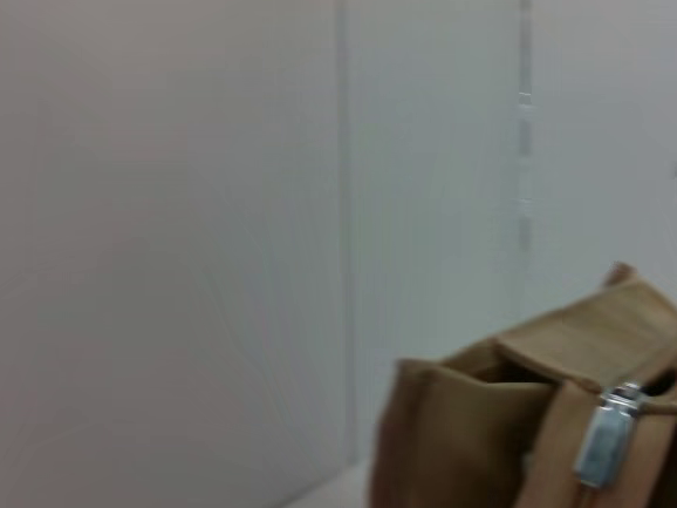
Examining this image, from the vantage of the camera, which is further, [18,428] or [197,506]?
[197,506]

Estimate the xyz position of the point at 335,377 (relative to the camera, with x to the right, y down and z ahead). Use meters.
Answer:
(-0.003, 0.109, 0.631)

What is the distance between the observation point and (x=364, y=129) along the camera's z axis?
636 millimetres

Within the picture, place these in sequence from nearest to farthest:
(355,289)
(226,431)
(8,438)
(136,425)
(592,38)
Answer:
(8,438)
(136,425)
(226,431)
(355,289)
(592,38)

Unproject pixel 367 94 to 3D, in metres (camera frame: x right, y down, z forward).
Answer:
(0.025, -0.142, 0.636)

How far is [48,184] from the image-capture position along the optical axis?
0.40m

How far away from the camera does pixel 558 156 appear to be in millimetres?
860

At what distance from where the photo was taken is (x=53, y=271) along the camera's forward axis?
0.41m

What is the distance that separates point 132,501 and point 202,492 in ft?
0.20

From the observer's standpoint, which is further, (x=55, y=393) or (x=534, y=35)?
(x=534, y=35)

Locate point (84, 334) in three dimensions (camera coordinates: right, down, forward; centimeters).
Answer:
(-15.2, 4.8, 42.7)

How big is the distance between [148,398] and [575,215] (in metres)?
0.58

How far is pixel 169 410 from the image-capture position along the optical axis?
48.8 cm

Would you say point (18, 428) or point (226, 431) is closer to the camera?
point (18, 428)

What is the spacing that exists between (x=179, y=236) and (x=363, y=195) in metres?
0.21

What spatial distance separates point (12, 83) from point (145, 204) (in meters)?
0.11

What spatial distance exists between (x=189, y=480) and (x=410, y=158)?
0.36 metres

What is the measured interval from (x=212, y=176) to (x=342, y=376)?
23.7 centimetres

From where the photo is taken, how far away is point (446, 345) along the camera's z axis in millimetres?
788

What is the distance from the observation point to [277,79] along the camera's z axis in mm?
536

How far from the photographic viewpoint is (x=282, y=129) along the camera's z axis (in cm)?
54.5

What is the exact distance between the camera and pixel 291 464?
600 mm

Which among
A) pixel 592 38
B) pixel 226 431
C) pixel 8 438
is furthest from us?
pixel 592 38
